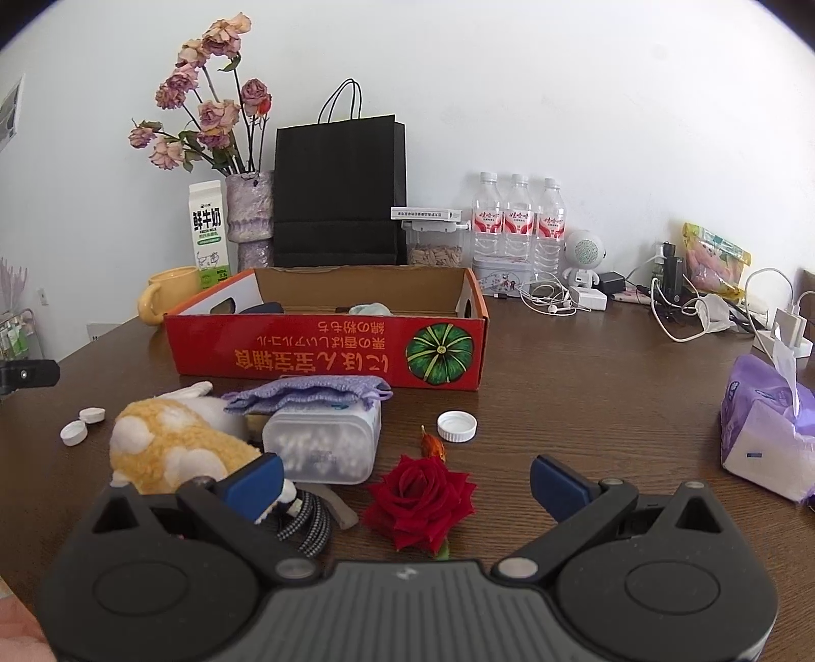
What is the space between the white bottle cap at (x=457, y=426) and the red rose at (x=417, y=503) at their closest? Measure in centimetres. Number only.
7
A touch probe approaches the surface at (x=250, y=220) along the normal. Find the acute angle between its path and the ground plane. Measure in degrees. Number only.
1
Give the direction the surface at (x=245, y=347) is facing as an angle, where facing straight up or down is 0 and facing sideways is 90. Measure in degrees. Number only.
87
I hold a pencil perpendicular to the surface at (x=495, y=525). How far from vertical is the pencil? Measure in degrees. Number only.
0
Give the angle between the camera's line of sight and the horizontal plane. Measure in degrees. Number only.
21
